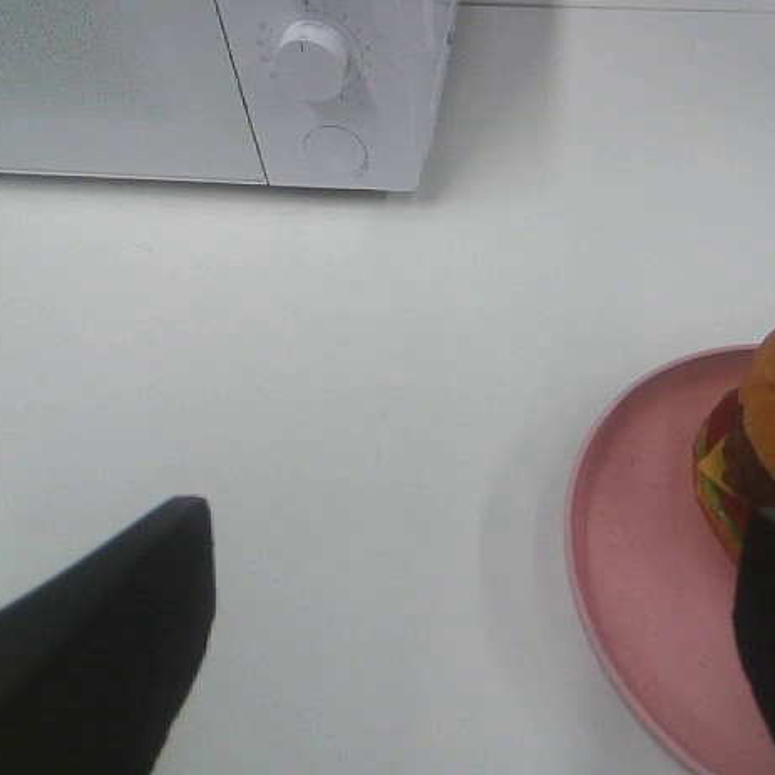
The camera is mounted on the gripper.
### What's the straight-line gap from fingertip to the pink plate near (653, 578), in meters?
The gap is 0.260 m.

### Please tell me the depth of the microwave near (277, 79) as seen from the camera. (Unit: meters)
It's 0.450 m away.

### Looking down from my wrist, is the microwave off to my left? Yes or no?
yes

